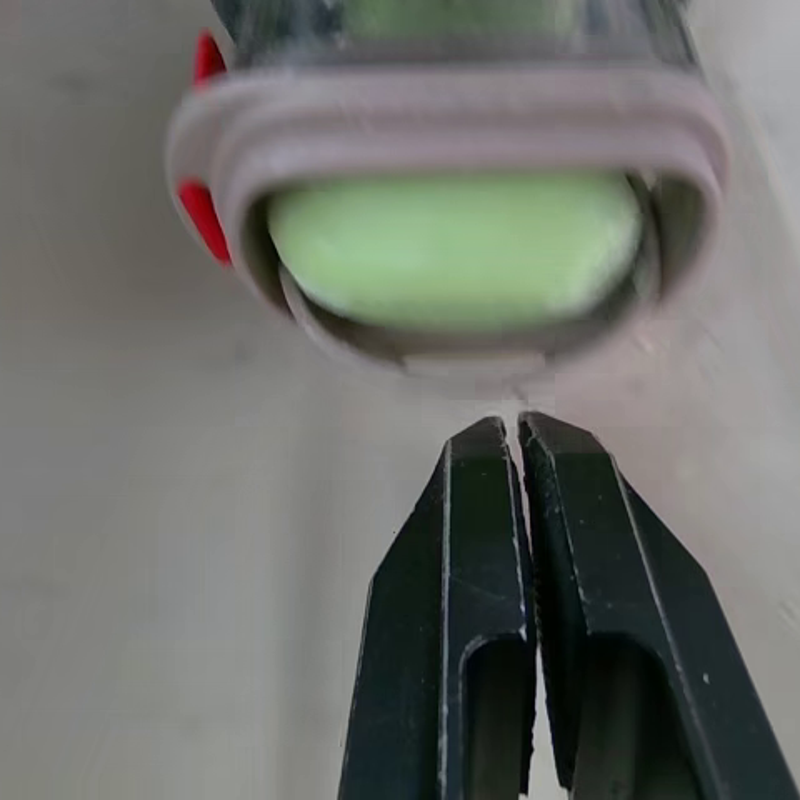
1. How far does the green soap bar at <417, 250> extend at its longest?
4.4 centimetres.
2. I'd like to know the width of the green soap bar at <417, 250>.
1.8 centimetres.
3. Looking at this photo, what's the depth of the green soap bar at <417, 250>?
7.6 centimetres.
